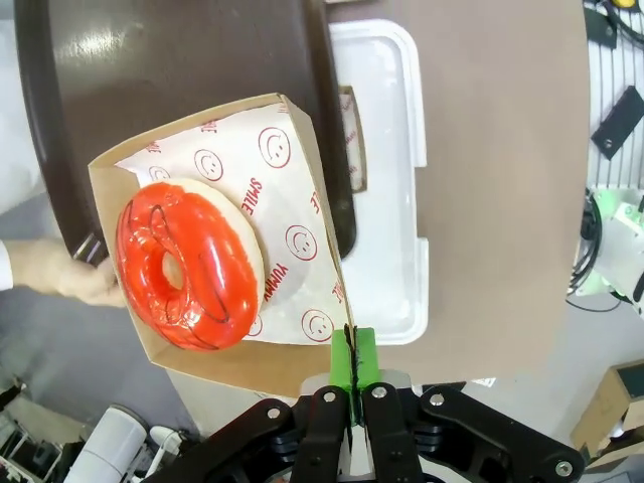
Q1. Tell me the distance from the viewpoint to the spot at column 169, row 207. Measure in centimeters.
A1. The camera is 14.9 centimeters from the spot at column 169, row 207.

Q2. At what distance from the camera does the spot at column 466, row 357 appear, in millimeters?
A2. It's 586 millimeters away.

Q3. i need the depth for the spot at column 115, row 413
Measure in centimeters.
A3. That's 239.8 centimeters.

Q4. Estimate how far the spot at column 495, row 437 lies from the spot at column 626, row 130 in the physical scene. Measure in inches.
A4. Roughly 27.7 inches.

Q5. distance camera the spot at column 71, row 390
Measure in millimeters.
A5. Roughly 2526 millimeters from the viewpoint.

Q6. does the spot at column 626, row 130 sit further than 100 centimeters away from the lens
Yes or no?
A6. no

